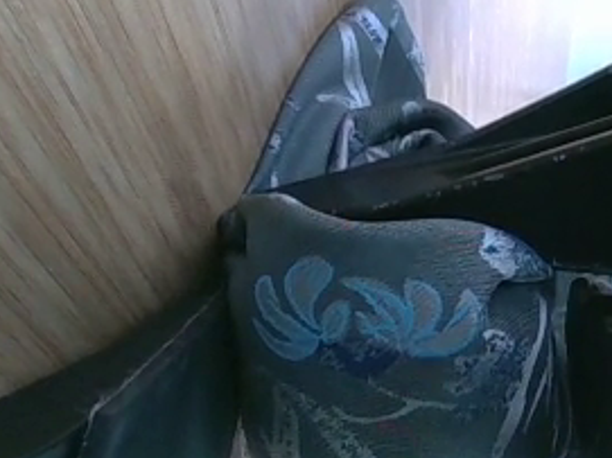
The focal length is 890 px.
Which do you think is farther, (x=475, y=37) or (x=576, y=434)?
(x=475, y=37)

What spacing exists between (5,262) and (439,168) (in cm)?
6.6

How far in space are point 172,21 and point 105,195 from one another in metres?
0.024

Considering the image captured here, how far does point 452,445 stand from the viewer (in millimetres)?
116

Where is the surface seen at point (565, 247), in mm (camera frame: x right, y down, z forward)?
(36, 2, 118)

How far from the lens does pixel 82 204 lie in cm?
10.6

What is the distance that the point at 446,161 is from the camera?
138 mm

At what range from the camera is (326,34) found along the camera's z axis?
0.166 meters

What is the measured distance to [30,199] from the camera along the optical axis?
0.097 metres

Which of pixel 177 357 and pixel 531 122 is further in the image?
pixel 531 122

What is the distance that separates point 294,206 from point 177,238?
0.019 meters

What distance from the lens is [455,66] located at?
29.8 centimetres

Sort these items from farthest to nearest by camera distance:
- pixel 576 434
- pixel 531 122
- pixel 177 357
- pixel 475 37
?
pixel 475 37 → pixel 531 122 → pixel 576 434 → pixel 177 357

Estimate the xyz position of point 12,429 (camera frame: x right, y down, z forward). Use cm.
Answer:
(-2.7, 1.8, 8.5)

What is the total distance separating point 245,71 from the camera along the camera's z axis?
5.48 inches

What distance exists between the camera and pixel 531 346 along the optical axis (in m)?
0.115

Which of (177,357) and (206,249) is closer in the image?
(177,357)

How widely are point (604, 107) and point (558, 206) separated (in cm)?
4.9

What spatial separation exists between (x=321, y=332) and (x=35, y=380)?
3.5cm

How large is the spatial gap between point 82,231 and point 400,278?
39mm

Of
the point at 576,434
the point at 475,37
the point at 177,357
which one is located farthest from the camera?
the point at 475,37

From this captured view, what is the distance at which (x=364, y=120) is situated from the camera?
0.554ft

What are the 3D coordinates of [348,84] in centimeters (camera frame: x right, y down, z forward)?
(0.9, -2.8, 17.2)
